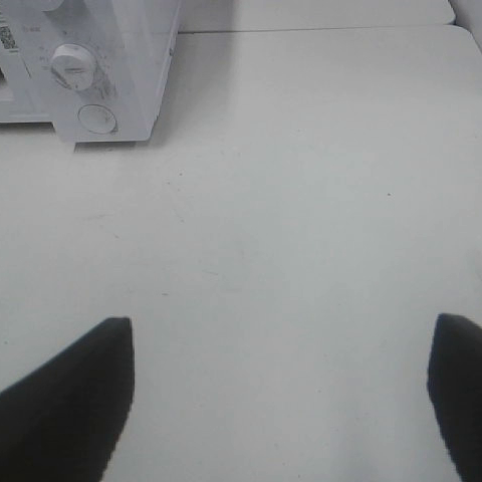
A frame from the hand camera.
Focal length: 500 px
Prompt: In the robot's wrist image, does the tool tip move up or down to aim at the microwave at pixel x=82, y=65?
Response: Up

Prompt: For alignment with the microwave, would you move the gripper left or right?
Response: Left

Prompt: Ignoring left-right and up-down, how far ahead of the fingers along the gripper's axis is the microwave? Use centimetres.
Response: 35.7 centimeters

